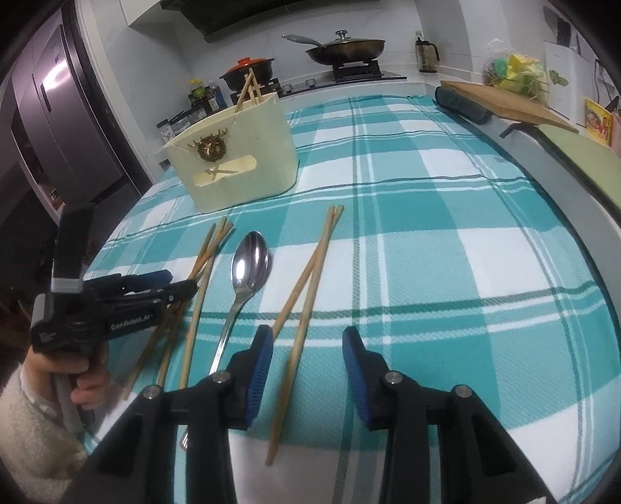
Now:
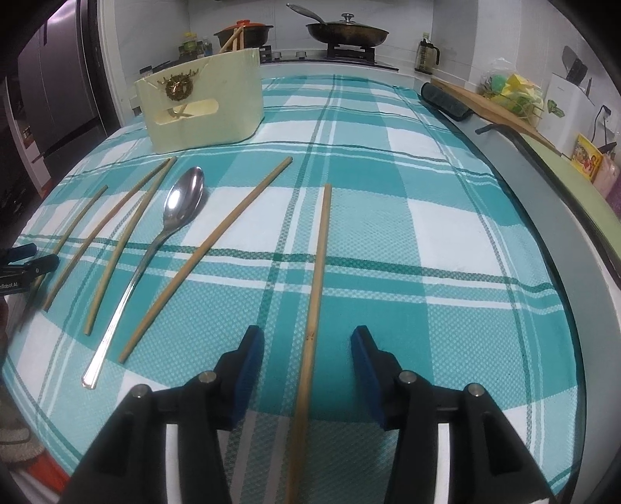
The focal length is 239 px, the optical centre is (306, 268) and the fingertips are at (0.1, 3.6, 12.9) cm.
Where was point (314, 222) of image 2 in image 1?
[381, 273]
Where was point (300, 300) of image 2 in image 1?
[383, 351]
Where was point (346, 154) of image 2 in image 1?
[390, 191]
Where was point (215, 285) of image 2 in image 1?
[303, 347]
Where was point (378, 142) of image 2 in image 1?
[416, 170]
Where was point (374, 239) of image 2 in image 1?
[436, 280]
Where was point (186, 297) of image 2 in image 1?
[277, 362]
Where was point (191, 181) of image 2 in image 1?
[254, 247]
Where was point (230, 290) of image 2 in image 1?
[318, 350]
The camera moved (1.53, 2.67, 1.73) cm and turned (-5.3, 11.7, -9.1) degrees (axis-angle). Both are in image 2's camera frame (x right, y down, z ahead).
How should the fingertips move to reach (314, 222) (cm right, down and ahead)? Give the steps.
Match in image 1: (381, 273)
Lens distortion: small
Without the rotation = (381, 273) rotated by (5.3, -11.7, 9.1) degrees = (330, 259)
Parallax in y = 259 - 222 = 37 px
Pixels from centre = 259 - 268 = -9 px
Depth = (focal length · move down - pixels from centre · move ahead) / parallax = (239 · 2.67 - (-9) · 1.73) / 37 = (638.13 - (-15.57)) / 37 = 653.7 / 37 = 17.7 cm
Right of the camera = (x - centre x) · depth / focal length = (314 - 306) · 17.7 / 239 = 0.6 cm
Down from the camera = (y - centre y) · depth / focal length = (222 - 268) · 17.7 / 239 = -3.4 cm
From the fingertips = (right, down, depth) - fingertips = (0.6, -3.4, 17.7) - (0.1, 3.6, 12.9) = (0.5, -7.0, 4.8) cm
Between the fingers? no
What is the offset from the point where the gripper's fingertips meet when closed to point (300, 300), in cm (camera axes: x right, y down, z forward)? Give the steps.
Match in image 1: (383, 351)
Lens distortion: too large to triangulate
Estimated depth ≈ 13.6 cm
Right of the camera = (x - centre x) · depth / focal length = (300 - 306) · 13.6 / 239 = -0.3 cm
Down from the camera = (y - centre y) · depth / focal length = (300 - 268) · 13.6 / 239 = 1.8 cm
From the fingertips = (right, down, depth) - fingertips = (-0.3, 1.8, 13.6) - (0.1, 3.6, 12.9) = (-0.4, -1.8, 0.7) cm
Between the fingers? maybe
